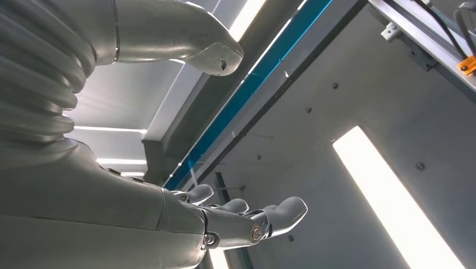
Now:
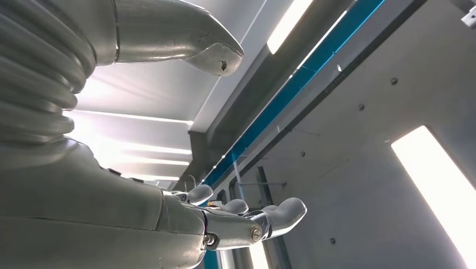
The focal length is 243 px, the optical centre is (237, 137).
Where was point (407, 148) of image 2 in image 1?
[345, 147]
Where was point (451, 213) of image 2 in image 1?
[383, 203]
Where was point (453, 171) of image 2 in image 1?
[382, 165]
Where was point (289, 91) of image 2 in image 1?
[240, 97]
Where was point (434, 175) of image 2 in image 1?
[368, 170]
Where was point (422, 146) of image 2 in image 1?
[358, 145]
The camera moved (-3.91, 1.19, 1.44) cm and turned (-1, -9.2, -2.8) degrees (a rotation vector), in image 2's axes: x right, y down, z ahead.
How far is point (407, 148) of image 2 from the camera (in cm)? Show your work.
Same point in image 1: (345, 147)
Lens distortion: small
With the camera's turn undone = (345, 147) rotated by (1, 9.2, 2.8) degrees = (395, 150)
Shift in x = 395 - 407 = -12 px
Pixels from centre = 395 - 237 = 158 px
Depth = (focal length * move right - pixels from centre * move ahead) / shift = (243 * (-3.91) - 158 * 1.44) / (-12) = (-950.13 - 227.52) / (-12) = -1177.65 / (-12) = 98.1 cm
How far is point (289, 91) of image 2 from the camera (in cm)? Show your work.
Same point in image 1: (240, 97)
Lens distortion: small
With the camera's turn undone = (240, 97) rotated by (1, 9.2, 2.8) degrees = (282, 93)
Shift in x = 282 - 289 = -7 px, too small to triangulate
Estimated depth ~ 149.9 cm
